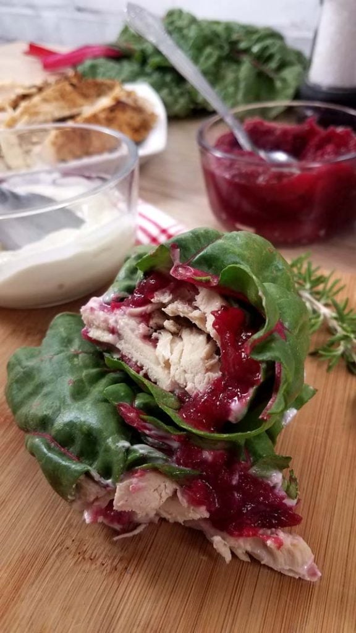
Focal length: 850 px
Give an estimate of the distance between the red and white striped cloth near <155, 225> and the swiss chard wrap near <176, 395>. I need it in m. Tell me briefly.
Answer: I'd say 0.18 meters.
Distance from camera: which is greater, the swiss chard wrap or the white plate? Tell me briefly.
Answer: The white plate lies farther out.
